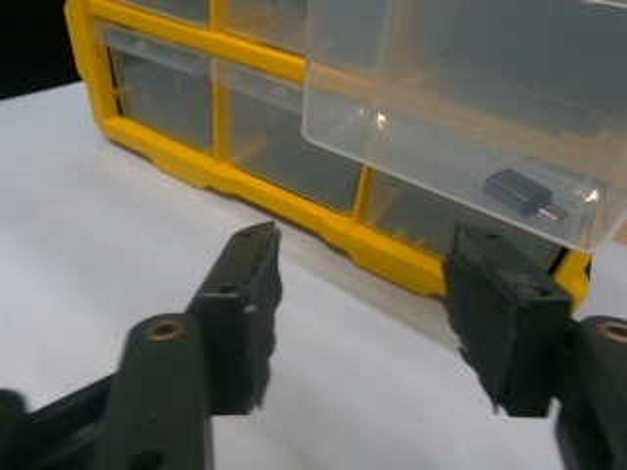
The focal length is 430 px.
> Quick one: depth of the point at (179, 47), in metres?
about 0.291 metres
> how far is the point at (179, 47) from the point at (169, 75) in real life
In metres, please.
about 0.031 metres
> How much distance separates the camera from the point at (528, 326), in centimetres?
about 7.4 centimetres
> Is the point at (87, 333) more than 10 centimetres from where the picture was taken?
yes
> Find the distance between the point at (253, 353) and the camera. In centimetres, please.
about 7.8 centimetres
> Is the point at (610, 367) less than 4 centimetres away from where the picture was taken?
no
